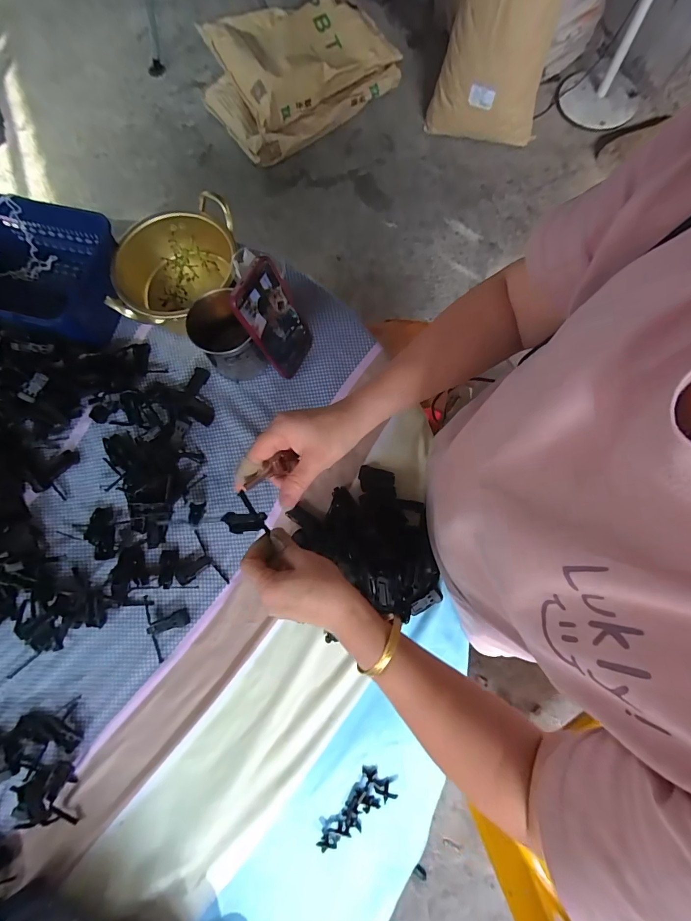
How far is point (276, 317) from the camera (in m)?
0.49
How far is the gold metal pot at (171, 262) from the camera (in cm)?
55.3
